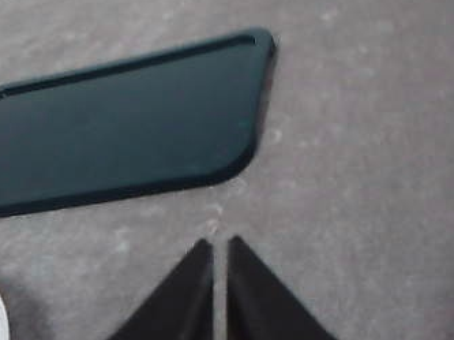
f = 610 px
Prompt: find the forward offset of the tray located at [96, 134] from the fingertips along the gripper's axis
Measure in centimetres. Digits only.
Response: 28.3

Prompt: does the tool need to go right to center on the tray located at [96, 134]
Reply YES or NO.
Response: NO

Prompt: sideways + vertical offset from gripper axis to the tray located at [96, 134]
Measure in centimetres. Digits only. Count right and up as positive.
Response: (-8.3, -9.6)

